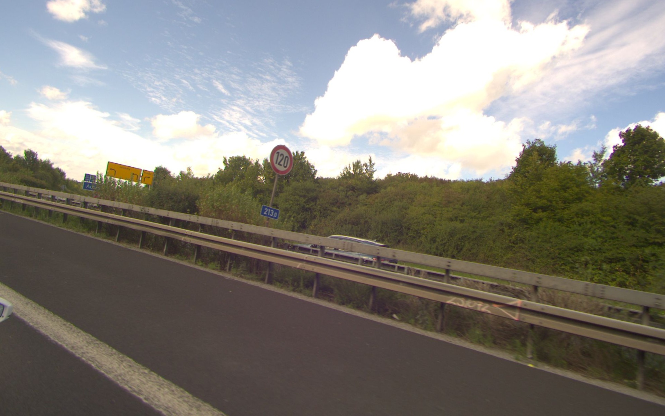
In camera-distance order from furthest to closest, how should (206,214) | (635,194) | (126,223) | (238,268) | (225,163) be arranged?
(225,163) > (635,194) > (126,223) > (206,214) > (238,268)

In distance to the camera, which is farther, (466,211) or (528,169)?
(466,211)

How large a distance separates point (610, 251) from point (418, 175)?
34860 millimetres

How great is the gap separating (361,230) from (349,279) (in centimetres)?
3237

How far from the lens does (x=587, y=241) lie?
25624 mm

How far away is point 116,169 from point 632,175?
7175cm

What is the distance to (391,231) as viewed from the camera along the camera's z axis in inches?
1382

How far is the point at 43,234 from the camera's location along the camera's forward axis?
9.62 metres

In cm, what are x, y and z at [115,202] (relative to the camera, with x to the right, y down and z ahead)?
(-749, -50, 1172)

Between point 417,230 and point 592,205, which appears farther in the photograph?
point 417,230

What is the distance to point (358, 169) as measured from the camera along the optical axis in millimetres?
51199

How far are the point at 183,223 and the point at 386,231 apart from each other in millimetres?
27449

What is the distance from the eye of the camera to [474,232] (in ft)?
98.8

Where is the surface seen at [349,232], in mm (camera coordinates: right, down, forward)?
(1797, 1620, 38128)

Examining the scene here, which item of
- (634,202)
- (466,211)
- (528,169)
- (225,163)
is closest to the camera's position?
(634,202)

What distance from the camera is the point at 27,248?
24.4 feet

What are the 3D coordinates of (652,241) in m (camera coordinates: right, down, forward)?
(22.00, 1.61, 23.66)

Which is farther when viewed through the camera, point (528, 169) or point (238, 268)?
point (528, 169)

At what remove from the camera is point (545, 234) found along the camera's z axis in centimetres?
2775

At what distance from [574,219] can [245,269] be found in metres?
28.3

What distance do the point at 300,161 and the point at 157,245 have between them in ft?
131

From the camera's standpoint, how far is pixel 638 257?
938 inches

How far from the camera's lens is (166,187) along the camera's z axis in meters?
10.3
